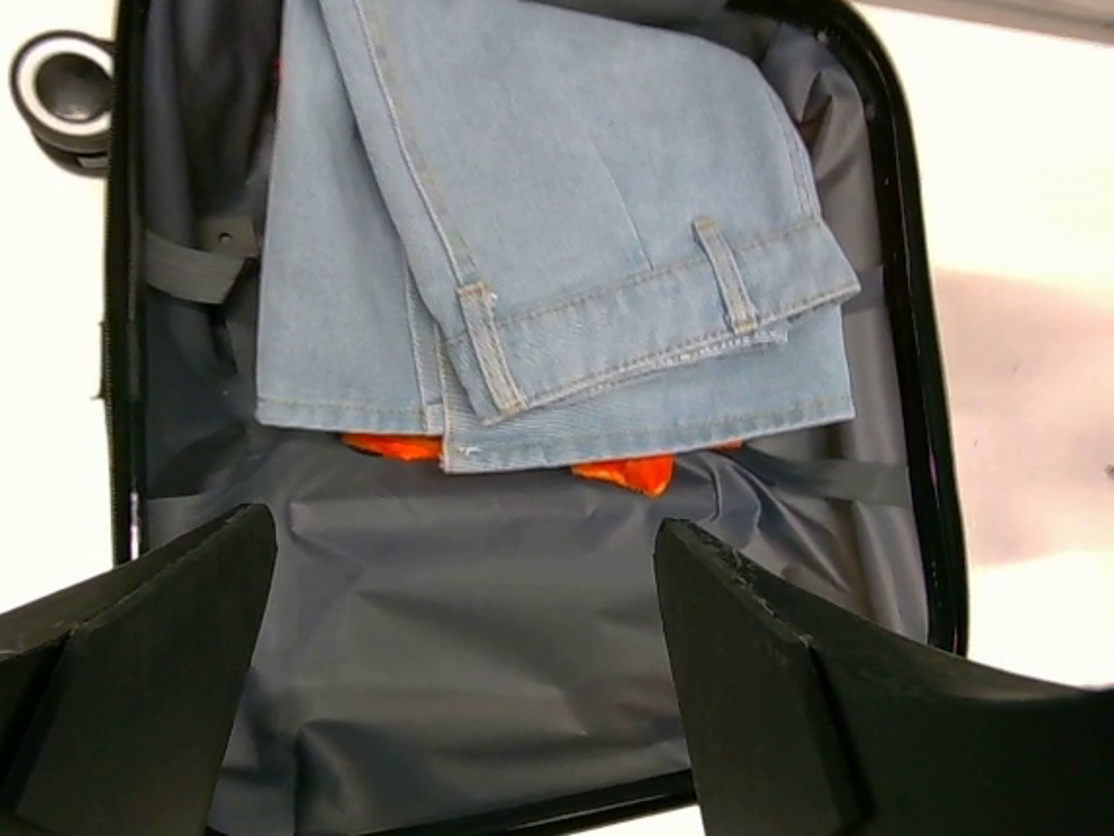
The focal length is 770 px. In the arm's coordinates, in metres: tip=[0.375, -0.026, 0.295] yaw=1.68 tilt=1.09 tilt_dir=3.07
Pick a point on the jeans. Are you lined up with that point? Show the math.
Jeans: at (551, 222)
Spot straight below the gripper: (314, 557)
Gap right in the image ≈ 0.087 m
Gap up in the image ≈ 0.150 m
Image right, in the arm's axes = (cos(yaw), sin(yaw)) = (cos(1.68), sin(1.68)) = (-0.109, 0.994)
Image up, in the arm's axes = (-sin(yaw), cos(yaw)) = (-0.994, -0.109)
Move = gap right × image right + gap up × image up = 0.087 × (-0.109, 0.994) + 0.150 × (-0.994, -0.109) = (-0.159, 0.070) m
Goal = tip + move = (0.375, -0.026) + (-0.159, 0.070) = (0.216, 0.044) m
Distance to move = √((-0.159)² + 0.070²) = 0.174 m
Lined up (within 0.02 m)? 0.174 ≥ 0.02, so no
